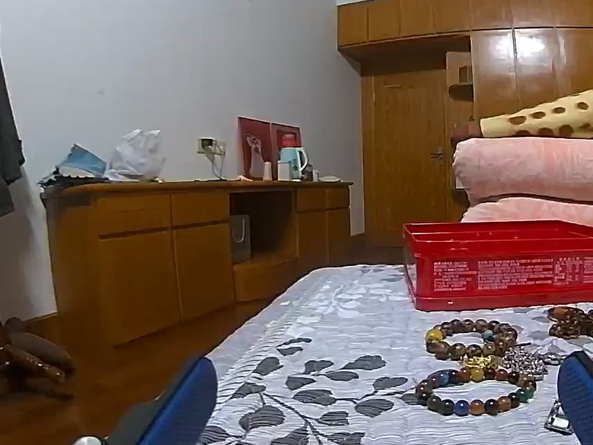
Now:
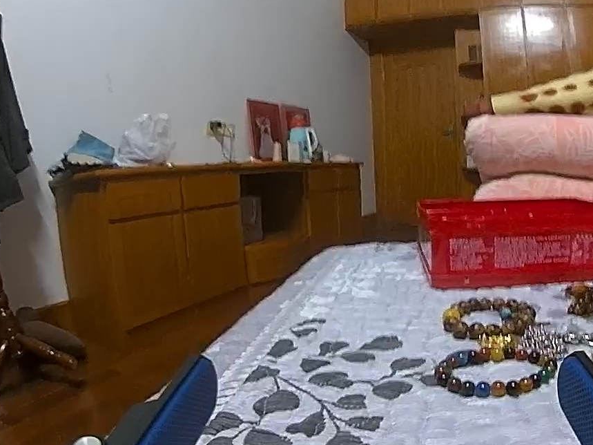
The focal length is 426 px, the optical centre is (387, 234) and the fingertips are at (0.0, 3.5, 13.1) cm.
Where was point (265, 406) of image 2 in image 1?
[250, 421]
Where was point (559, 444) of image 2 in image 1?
out of view
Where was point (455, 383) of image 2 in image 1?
[435, 402]
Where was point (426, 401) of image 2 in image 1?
[406, 419]
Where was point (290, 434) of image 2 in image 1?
out of view
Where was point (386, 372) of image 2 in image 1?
[369, 390]
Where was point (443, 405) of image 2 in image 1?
[423, 422]
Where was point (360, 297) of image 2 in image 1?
[345, 318]
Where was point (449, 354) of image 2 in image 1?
[430, 374]
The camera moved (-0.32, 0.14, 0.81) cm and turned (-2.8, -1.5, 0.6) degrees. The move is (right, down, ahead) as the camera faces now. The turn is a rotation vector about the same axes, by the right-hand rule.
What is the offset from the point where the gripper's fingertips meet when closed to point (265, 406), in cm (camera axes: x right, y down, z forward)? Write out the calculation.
Same point in image 1: (250, 421)
Lens distortion: too large to triangulate
Depth by eye ≈ 19.6 cm
Right of the camera ≈ -6.2 cm
Down from the camera ≈ 8.7 cm
Offset = (right, down, depth) − fingertips = (-6.2, 8.7, 19.6) − (0.0, 3.5, 13.1) = (-6.2, 5.2, 6.5) cm
Is that point where the fingertips would close? no
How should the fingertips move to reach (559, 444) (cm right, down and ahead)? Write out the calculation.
Same point in image 1: out of view, so can't triangulate
Depth by eye ≈ 15.5 cm
Right of the camera ≈ 7.3 cm
Down from the camera ≈ 9.0 cm
Offset = (right, down, depth) − fingertips = (7.3, 9.0, 15.5) − (0.0, 3.5, 13.1) = (7.3, 5.5, 2.4) cm
Is that point where the fingertips would close? no
